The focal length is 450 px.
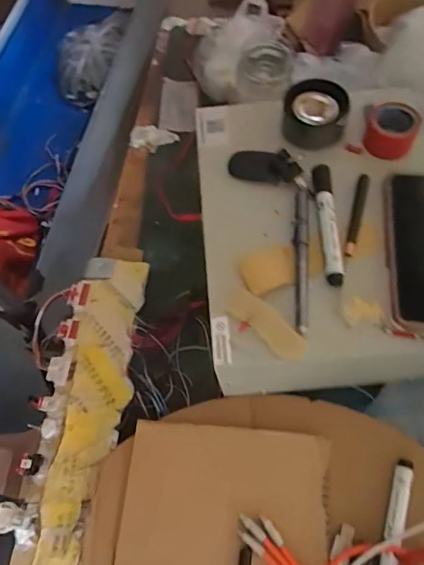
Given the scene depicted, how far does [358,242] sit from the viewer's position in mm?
425

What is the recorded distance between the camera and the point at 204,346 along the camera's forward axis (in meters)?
0.534

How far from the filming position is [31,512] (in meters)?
0.435

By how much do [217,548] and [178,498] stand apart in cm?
5.7

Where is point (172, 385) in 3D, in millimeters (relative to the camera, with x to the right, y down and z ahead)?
(-46, 119, 516)

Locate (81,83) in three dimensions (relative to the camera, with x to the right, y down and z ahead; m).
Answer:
(-0.489, -0.747, 1.672)

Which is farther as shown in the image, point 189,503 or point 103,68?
point 103,68

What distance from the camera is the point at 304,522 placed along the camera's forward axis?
0.430 metres

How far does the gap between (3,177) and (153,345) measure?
1.674 meters

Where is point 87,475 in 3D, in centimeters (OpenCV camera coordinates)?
(-12.6, 19.6, 45.2)

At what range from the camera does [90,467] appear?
0.455 m

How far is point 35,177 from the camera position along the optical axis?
5.022 feet

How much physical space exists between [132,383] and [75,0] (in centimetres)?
207.9

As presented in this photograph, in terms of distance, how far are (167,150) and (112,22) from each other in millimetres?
1696

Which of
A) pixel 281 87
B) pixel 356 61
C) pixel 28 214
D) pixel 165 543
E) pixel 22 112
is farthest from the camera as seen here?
pixel 22 112

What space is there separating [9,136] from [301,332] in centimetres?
189.6

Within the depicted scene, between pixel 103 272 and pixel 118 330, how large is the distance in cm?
8.6

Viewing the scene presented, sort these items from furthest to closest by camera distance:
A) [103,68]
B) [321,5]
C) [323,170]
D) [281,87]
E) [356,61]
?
1. [103,68]
2. [321,5]
3. [356,61]
4. [281,87]
5. [323,170]

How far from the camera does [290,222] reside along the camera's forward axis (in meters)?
0.433

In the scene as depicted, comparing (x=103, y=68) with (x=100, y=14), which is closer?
(x=103, y=68)

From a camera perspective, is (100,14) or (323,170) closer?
(323,170)

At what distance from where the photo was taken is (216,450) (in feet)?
1.488

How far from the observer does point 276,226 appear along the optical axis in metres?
0.438
